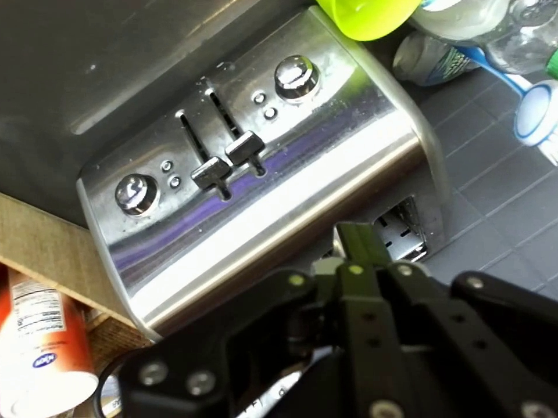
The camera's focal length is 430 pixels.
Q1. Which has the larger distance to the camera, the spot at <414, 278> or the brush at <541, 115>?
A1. The brush at <541, 115> is farther.

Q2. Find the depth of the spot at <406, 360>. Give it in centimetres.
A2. Estimated at 9 cm.

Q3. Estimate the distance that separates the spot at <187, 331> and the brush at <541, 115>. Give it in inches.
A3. About 13 in.

